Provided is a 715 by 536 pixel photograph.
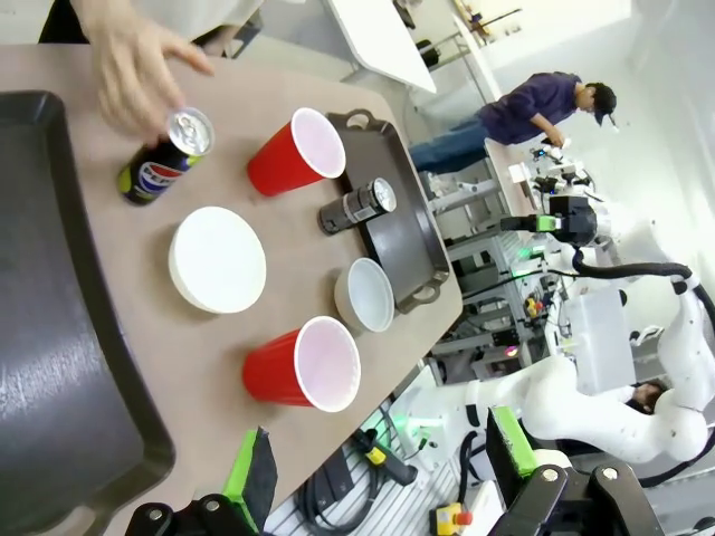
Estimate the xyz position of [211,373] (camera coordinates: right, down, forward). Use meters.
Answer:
(-0.155, 0.106, 0.405)

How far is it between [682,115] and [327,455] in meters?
4.145

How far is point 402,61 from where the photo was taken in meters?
1.193

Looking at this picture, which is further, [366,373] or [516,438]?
[366,373]

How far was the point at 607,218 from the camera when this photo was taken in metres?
0.660

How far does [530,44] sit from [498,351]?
2.569 m

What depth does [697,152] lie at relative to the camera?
2680 mm

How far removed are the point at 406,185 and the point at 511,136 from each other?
1595 mm

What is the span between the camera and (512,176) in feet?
7.084

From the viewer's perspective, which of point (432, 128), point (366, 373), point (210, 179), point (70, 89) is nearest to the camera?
point (70, 89)

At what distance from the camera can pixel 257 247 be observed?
438 mm

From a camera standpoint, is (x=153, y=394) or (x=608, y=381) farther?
(x=608, y=381)

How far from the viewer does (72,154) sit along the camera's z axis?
0.295 m

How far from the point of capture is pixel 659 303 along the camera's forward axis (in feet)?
10.490

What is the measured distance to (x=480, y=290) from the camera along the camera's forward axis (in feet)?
8.224

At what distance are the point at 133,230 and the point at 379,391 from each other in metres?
0.440

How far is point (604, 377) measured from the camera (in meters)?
2.122

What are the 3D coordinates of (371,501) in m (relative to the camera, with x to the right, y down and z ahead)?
(0.030, 0.467, 0.741)

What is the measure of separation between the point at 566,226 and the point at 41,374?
2.438ft

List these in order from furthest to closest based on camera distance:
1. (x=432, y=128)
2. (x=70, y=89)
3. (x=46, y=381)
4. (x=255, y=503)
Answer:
(x=432, y=128) > (x=70, y=89) > (x=46, y=381) > (x=255, y=503)

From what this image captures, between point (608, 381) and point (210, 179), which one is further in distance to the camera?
point (608, 381)

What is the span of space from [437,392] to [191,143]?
2.602 feet

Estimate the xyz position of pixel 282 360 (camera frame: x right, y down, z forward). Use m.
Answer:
(-0.072, 0.083, 0.381)
